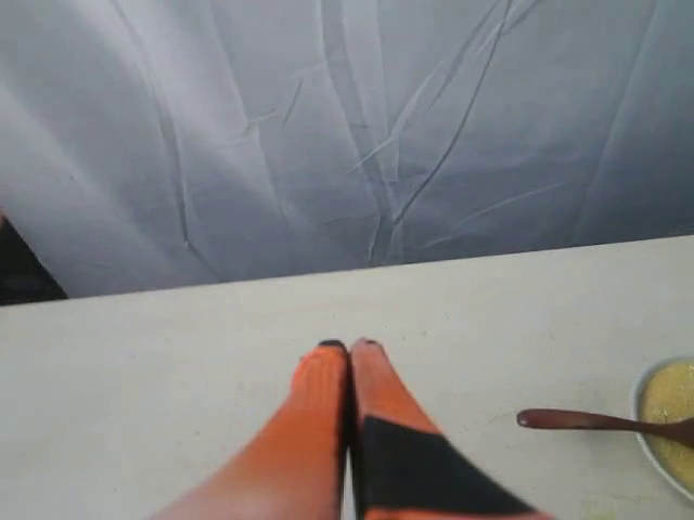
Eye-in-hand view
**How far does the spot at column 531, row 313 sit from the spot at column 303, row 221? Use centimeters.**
31.8 cm

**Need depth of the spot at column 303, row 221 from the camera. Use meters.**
0.712 m

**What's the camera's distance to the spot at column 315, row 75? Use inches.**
21.7 in

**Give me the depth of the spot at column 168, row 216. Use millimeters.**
657 mm

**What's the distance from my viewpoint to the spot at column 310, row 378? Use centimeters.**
9.7 cm

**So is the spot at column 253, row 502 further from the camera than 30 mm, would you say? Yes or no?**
yes

